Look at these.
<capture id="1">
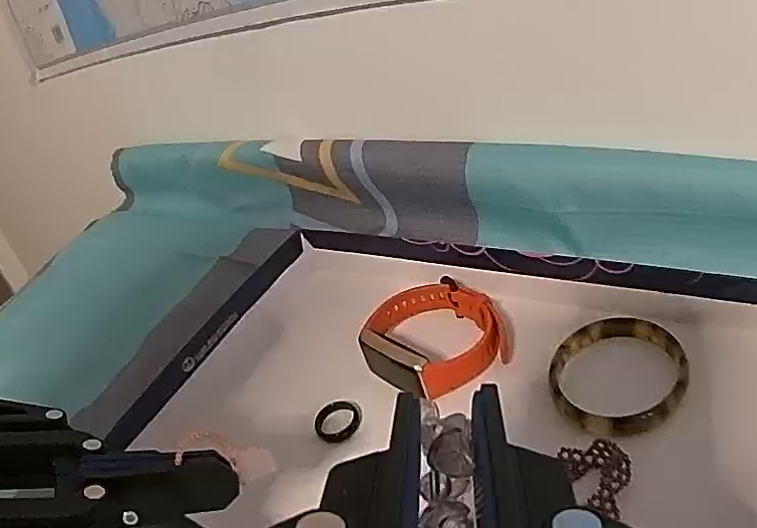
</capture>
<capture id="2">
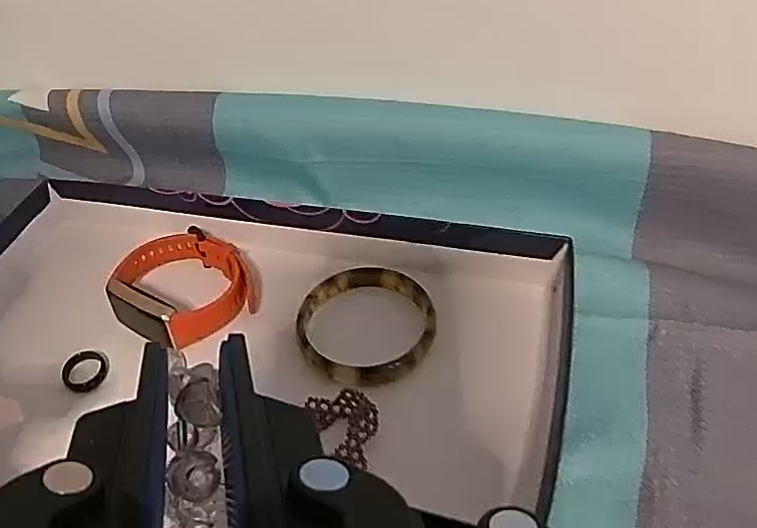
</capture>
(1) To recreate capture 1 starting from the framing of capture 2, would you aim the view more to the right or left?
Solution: Left.
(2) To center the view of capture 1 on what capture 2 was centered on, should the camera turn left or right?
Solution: Right.
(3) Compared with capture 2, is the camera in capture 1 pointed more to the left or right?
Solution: Left.
